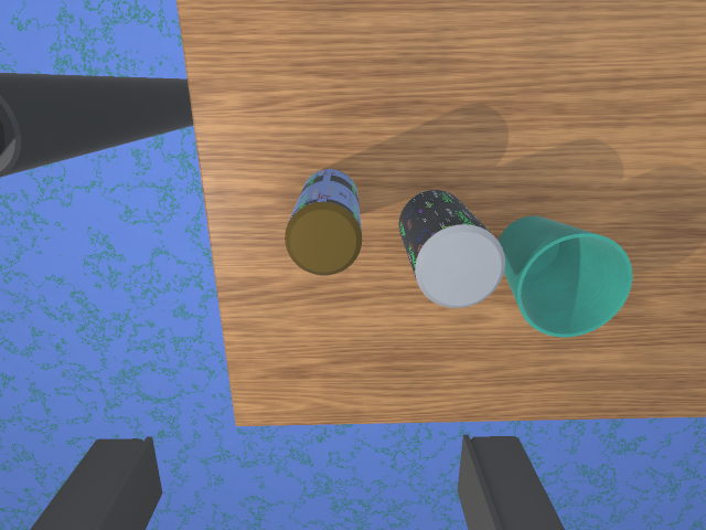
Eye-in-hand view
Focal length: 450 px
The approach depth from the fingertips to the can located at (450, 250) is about 21.3cm.
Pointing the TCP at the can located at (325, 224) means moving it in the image up.
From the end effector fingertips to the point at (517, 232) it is 34.5cm.
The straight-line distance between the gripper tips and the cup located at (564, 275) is 38.3cm.
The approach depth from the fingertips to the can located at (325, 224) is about 20.0cm.
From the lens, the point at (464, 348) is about 49.5cm away.
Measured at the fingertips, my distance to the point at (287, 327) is 37.0cm.
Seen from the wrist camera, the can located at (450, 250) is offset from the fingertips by 8.3cm right.
